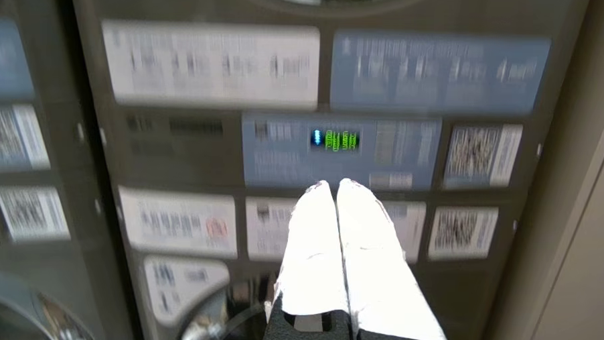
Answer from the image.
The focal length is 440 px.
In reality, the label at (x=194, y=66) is 103 mm wide.
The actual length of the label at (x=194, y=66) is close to 281 mm.
